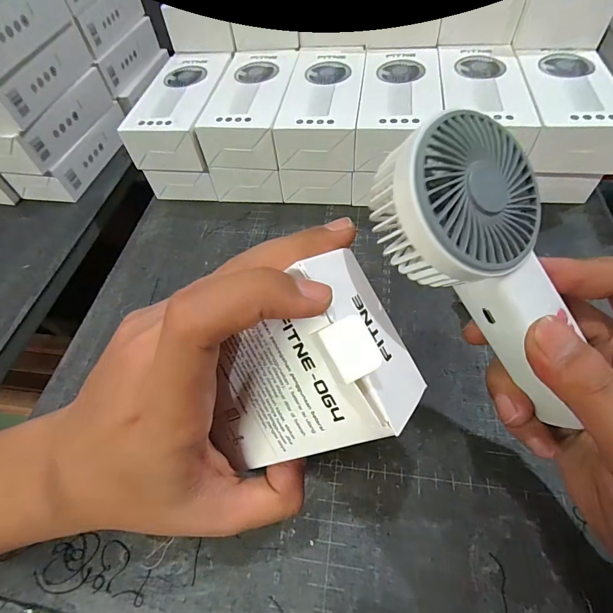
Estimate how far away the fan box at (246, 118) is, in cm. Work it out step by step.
Endpoints: (254, 51), (233, 168)
Real size ~ 11.8 cm
Size in pixels = sqrt((254 - 233)**2 + (168 - 51)**2) = 119 px
Focal length ~ 360 px
Distance = focal length * real size / size in pixels = 360 * 11.8 / 119 = 35.7 cm
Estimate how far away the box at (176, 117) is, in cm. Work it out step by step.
Endpoints: (180, 54), (179, 172)
Real size ~ 12.0 cm
Size in pixels = sqrt((180 - 179)**2 + (172 - 54)**2) = 118 px
Distance = focal length * real size / size in pixels = 360 * 12.0 / 118 = 36.6 cm
